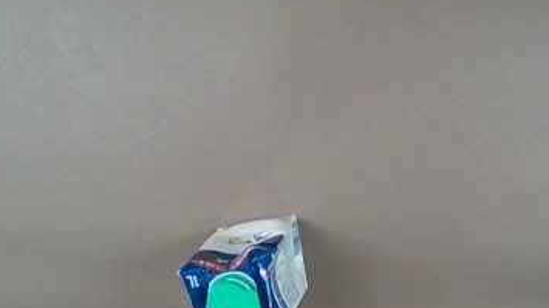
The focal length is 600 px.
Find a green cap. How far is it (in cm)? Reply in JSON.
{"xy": [232, 305], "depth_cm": 35.3}
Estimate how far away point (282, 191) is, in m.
0.553
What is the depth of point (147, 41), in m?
0.545
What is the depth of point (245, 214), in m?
0.556
